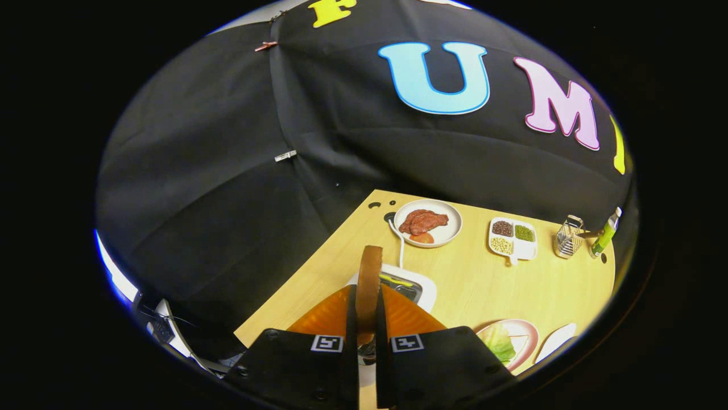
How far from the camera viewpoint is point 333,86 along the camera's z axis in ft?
1.746

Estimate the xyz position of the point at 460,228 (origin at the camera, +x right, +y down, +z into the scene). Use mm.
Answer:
(258, 49, 486)

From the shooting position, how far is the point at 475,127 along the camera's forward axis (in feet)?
1.482

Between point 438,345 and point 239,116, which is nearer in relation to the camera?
point 438,345

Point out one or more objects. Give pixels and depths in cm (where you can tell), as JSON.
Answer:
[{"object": "metal grater", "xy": [569, 237]}, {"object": "leafy greens", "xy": [501, 344]}, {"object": "pink-rimmed plate", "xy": [525, 330]}, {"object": "white toaster", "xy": [424, 288], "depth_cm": 21.9}, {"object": "wooden table", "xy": [483, 284], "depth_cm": 35.0}, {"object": "green bottle", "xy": [606, 232]}]

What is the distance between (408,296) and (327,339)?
0.573 feet

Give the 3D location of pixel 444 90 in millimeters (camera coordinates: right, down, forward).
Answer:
(222, -417, 407)

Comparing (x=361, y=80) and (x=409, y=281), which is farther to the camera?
(x=361, y=80)

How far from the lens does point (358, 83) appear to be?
49.7 centimetres

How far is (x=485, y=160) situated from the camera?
19.94 inches

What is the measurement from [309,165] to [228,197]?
39.2 cm

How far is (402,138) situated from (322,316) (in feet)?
2.105

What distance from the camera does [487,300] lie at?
31.0cm

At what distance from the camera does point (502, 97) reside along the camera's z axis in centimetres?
32.8

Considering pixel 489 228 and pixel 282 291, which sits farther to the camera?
pixel 489 228

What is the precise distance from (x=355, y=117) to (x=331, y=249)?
0.540 meters

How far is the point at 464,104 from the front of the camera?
411 millimetres

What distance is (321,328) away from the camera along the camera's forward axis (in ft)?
0.261
